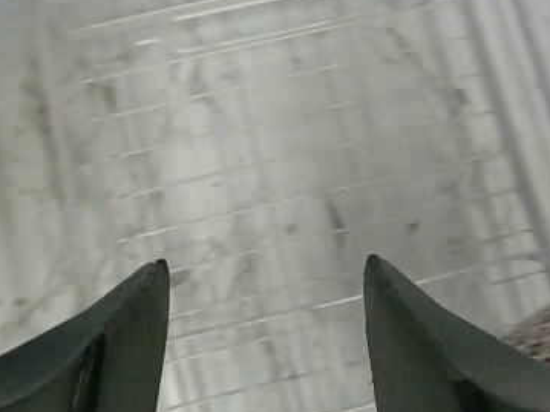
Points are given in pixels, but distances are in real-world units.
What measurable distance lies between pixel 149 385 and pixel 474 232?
0.335 meters

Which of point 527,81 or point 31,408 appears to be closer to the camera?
point 31,408

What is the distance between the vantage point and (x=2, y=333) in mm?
403

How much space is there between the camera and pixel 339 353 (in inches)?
15.88

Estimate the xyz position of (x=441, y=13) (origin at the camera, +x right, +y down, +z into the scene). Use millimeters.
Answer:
(122, -141, 436)

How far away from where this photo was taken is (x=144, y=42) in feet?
1.413

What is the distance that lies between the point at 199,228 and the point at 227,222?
0.019 metres

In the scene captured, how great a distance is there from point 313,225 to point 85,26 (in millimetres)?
219

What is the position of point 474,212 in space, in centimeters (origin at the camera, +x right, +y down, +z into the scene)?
(13.8, 0.4, 41.7)

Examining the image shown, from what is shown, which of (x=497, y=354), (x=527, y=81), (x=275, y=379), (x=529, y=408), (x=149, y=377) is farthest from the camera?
(x=527, y=81)

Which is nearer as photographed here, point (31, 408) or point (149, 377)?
point (31, 408)

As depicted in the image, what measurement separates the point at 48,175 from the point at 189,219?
0.341 ft

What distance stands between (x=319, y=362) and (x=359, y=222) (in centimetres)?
9.8

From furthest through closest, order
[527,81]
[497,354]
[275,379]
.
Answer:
[527,81]
[275,379]
[497,354]

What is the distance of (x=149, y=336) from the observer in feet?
0.403

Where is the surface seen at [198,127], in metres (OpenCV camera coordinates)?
(-0.054, -0.055, 0.423)

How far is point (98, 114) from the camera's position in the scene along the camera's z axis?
1.390ft

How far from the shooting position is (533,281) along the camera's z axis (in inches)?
16.19

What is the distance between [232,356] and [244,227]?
0.087m

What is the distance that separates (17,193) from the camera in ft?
1.365

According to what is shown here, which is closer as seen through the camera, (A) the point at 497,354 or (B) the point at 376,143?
(A) the point at 497,354

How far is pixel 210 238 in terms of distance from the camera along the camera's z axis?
0.413 meters

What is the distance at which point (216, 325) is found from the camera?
0.405 meters
